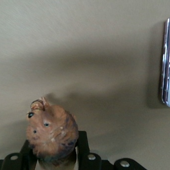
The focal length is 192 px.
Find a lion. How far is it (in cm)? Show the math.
Pixel: (51, 135)
Edge pixels: (28, 141), (76, 141)
Apparent size = 76 - 28 = 48 px
True size ≈ 3.2 cm
Depth = focal length · true size / apparent size = 192 · 3.2 / 48 = 12.8 cm
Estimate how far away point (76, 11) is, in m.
0.176
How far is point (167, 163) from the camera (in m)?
0.211
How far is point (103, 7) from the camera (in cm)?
17.6
